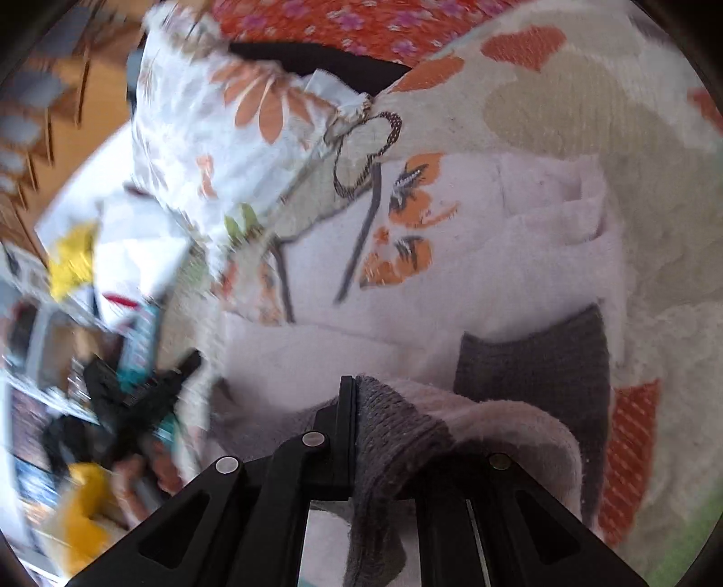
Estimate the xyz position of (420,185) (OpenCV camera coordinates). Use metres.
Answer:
(0.042, -0.083, 0.169)

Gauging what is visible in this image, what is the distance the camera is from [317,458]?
72 millimetres

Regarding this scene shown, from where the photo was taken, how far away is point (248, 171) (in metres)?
0.328

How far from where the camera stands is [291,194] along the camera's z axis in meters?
0.349

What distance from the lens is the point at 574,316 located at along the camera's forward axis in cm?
8.0

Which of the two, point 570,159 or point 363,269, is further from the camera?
point 363,269

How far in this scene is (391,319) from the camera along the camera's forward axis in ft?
0.533

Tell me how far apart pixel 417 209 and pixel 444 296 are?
0.210 ft

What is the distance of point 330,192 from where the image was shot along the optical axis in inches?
10.82

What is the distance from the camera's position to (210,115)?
0.863 feet

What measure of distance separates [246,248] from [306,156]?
190 millimetres

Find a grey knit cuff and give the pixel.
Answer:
(538, 375)

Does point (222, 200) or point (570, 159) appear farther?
point (222, 200)

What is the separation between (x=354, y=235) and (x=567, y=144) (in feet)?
0.548

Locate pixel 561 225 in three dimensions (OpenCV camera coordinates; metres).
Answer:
(0.084, -0.035, 0.088)

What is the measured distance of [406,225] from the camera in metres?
0.171

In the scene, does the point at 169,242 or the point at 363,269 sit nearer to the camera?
the point at 363,269

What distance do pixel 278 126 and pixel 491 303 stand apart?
322 mm
